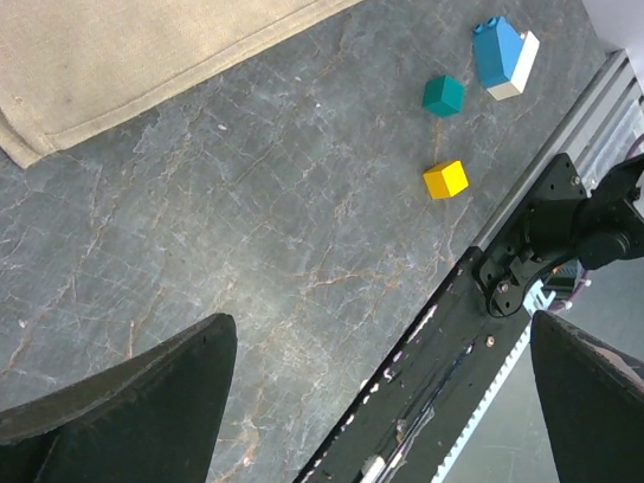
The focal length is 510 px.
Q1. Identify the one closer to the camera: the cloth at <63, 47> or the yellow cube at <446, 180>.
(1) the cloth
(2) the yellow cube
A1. (1) the cloth

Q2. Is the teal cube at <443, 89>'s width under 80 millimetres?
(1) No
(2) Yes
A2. (2) Yes

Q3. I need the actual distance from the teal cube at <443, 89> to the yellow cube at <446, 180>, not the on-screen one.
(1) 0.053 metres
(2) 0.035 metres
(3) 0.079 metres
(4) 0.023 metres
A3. (3) 0.079 metres

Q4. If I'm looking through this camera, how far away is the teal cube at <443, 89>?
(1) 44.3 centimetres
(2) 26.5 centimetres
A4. (1) 44.3 centimetres

